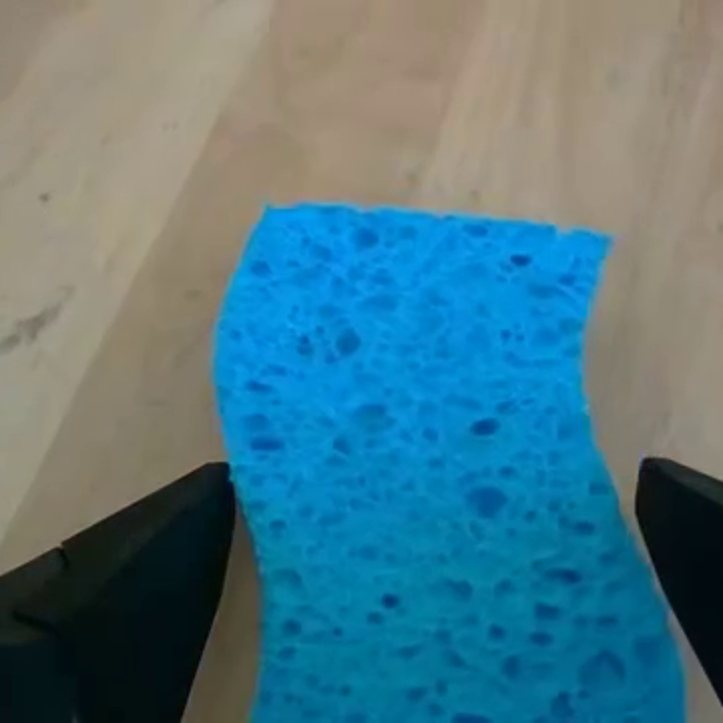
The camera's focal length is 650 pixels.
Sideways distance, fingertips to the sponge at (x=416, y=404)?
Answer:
The sideways correction needed to align the end effector with the sponge at (x=416, y=404) is 0.3 centimeters to the left.
